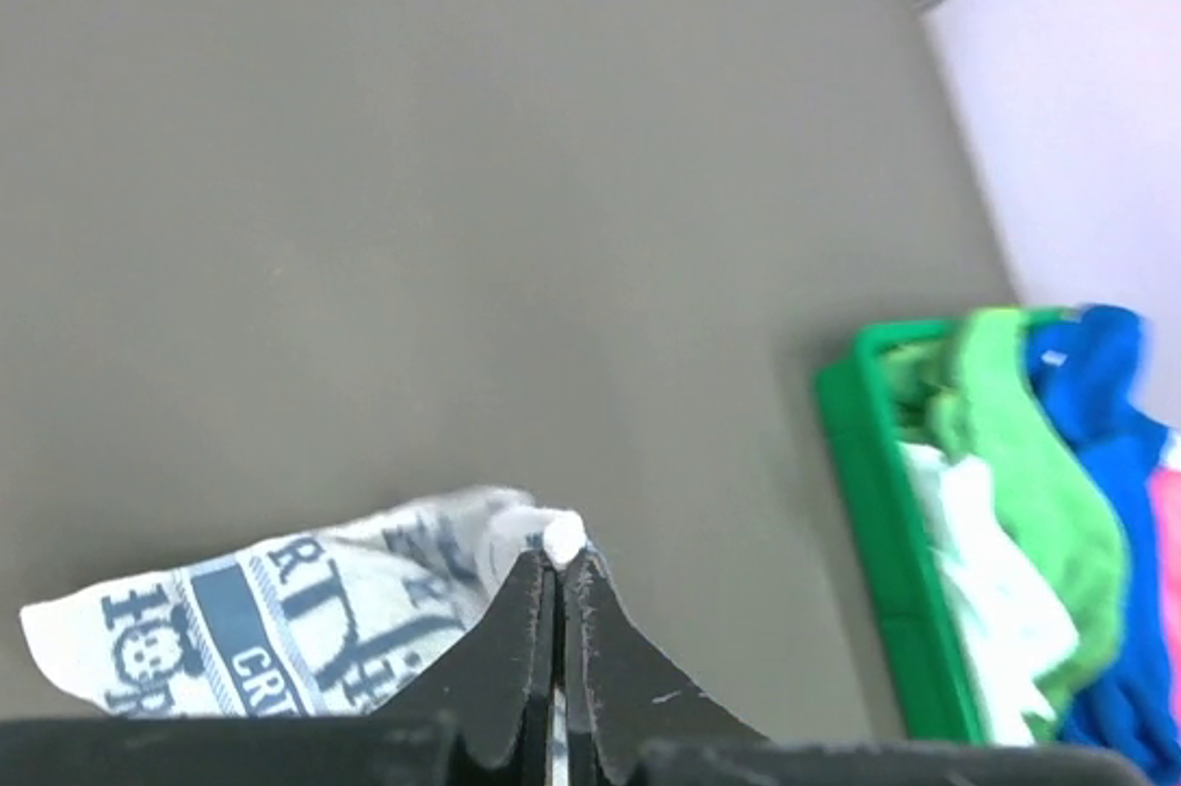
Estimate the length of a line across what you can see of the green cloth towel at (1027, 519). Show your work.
Physical size ~ 23.1 cm
Opposite edges: (948, 338), (1096, 675)
Size in the image = sqrt((1096 - 948)**2 + (675 - 338)**2) = 368 px
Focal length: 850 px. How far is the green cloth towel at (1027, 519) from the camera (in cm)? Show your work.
Distance from the camera = focal length * physical size / size in the image = 850 * 23.1 / 368 = 53.4 cm
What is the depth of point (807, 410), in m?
0.572
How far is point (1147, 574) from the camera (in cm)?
57.3
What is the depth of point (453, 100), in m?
0.497
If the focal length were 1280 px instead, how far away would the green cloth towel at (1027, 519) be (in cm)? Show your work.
Distance from the camera = focal length * physical size / size in the image = 1280 * 23.1 / 368 = 80.3 cm
